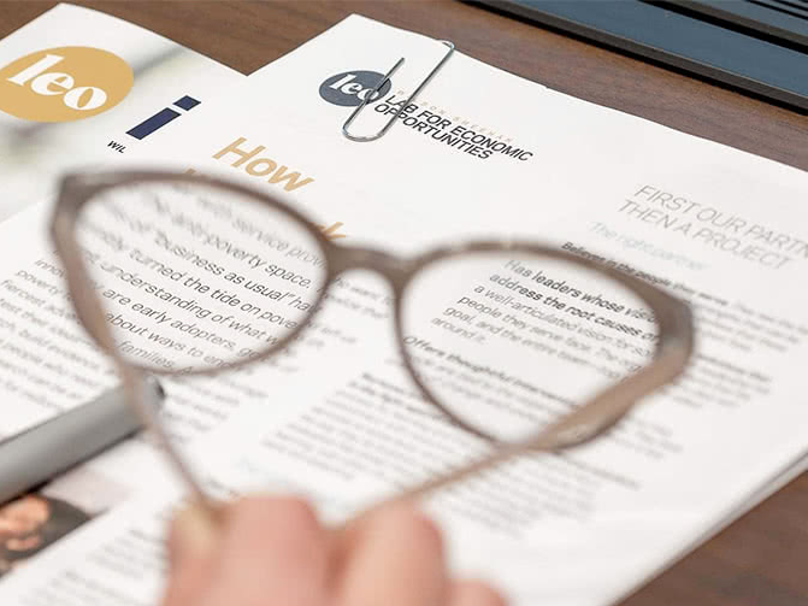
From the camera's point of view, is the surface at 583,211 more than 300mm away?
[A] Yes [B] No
[A]
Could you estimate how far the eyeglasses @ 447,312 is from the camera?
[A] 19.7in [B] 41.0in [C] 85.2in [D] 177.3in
[A]
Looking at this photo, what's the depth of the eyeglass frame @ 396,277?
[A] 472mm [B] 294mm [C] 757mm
[A]
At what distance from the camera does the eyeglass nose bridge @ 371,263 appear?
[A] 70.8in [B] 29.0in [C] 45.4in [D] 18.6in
[D]
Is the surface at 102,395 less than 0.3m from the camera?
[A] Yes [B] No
[B]
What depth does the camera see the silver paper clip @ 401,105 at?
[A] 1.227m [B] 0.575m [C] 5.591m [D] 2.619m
[B]
